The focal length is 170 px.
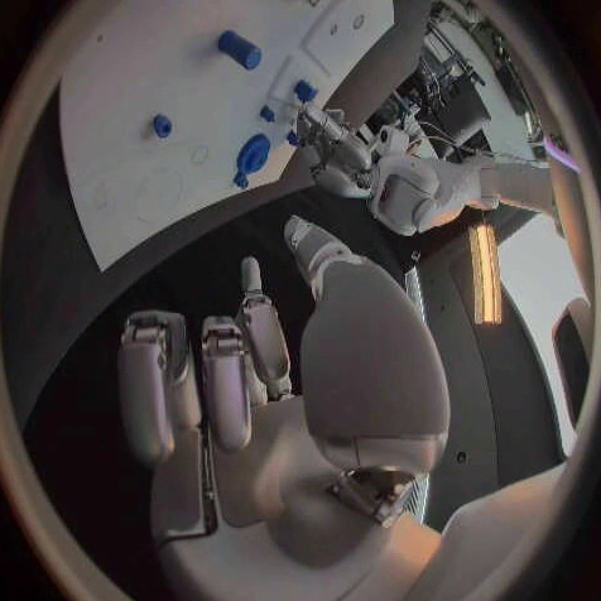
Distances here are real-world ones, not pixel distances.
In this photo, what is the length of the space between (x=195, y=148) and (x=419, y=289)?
2.707m

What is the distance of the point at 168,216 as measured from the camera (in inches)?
6.78

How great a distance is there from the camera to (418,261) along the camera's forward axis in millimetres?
2374

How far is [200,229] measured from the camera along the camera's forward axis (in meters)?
0.276

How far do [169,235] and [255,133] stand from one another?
182 mm

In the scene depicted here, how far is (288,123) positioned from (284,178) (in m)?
0.207

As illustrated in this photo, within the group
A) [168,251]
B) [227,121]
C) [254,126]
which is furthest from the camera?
[168,251]

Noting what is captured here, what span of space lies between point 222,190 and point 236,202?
0.094 meters

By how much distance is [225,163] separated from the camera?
0.648 ft

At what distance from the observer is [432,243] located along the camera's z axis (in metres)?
2.217

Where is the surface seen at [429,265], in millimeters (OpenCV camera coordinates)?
(2025, -432, 2199)

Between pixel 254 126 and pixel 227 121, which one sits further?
pixel 254 126

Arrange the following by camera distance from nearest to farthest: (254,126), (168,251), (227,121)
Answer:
1. (227,121)
2. (254,126)
3. (168,251)

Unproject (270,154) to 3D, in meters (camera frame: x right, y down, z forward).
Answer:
(-0.054, -0.219, 0.272)

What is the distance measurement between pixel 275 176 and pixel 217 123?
24.2 centimetres

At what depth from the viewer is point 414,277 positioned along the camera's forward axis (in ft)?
7.506

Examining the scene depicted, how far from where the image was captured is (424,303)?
1967 millimetres

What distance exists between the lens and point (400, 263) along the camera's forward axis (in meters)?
2.445

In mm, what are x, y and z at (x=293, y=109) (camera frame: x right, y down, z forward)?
(-9, -244, 205)

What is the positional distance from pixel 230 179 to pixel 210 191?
4.0 centimetres

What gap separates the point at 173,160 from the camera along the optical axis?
123 millimetres
